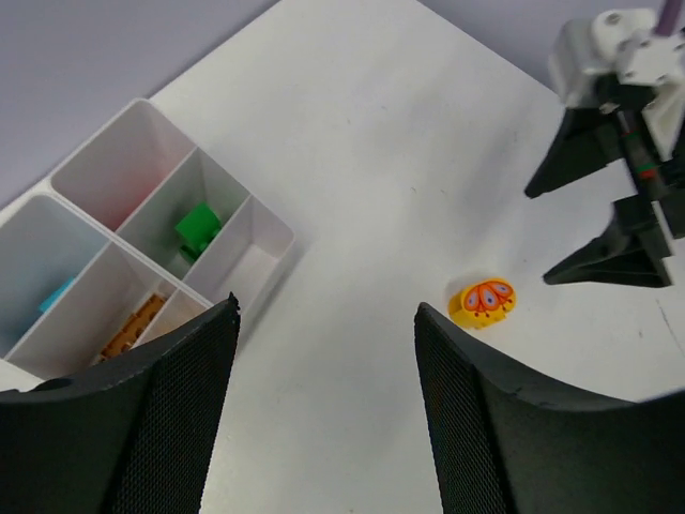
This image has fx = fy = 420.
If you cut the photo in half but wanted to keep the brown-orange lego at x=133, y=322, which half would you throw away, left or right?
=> right
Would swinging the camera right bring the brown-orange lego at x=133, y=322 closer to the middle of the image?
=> no
